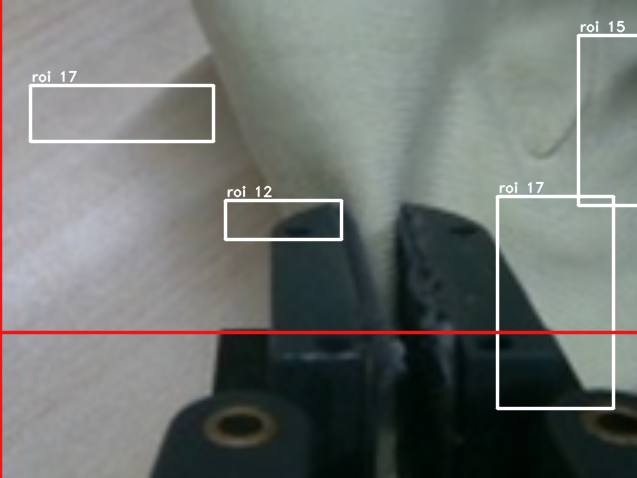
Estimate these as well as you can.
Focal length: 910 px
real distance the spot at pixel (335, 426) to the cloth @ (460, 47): 7.5 cm.
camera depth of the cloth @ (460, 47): 13.0 cm.
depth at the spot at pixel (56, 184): 12.9 cm.
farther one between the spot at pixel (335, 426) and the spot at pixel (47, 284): The spot at pixel (47, 284).
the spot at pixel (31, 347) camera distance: 12.0 cm.
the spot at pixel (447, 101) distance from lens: 13.0 cm.
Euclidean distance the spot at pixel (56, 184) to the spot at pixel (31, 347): 2.4 cm.
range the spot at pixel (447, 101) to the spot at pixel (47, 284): 6.2 cm.
